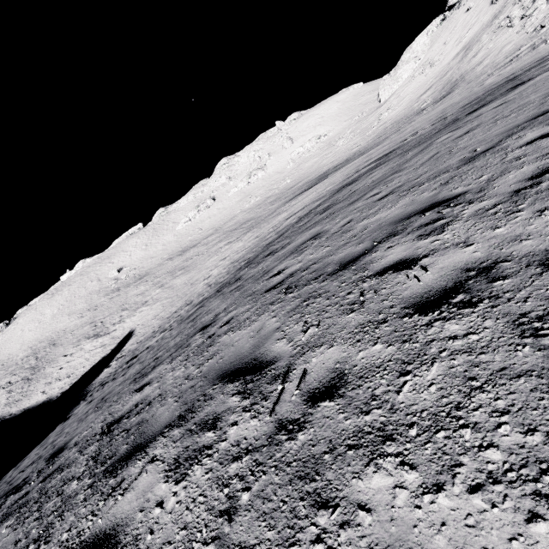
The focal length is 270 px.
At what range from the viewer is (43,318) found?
5981cm

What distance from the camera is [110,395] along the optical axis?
8969 mm

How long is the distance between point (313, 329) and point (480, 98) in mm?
19977

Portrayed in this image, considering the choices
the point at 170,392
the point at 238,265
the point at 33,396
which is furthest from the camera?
the point at 33,396

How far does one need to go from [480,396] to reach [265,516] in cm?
152

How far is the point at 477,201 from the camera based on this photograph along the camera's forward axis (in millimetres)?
3986

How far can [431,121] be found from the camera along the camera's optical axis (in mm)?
19203

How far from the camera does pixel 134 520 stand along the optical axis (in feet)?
7.77

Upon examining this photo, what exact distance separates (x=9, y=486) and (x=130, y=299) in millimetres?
38905

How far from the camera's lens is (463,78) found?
33.5m

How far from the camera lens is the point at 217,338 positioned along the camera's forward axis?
561 cm

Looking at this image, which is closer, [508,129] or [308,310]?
[308,310]

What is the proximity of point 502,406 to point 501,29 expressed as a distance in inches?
1982

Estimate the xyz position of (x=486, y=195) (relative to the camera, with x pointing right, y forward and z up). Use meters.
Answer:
(3.09, 3.99, 1.15)

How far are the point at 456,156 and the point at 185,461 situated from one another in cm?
853

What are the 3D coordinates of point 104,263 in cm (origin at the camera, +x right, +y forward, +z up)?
(-4334, 6988, 273)

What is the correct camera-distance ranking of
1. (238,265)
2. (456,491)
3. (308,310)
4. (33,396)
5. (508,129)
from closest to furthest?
(456,491) < (308,310) < (508,129) < (238,265) < (33,396)

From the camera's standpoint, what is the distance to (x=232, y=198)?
68438 mm

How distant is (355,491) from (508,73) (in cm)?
3028

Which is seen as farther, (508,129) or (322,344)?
(508,129)

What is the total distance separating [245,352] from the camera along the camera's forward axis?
3988mm

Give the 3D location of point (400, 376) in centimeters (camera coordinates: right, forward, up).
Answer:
(94, 206, -76)

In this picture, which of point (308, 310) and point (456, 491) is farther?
point (308, 310)
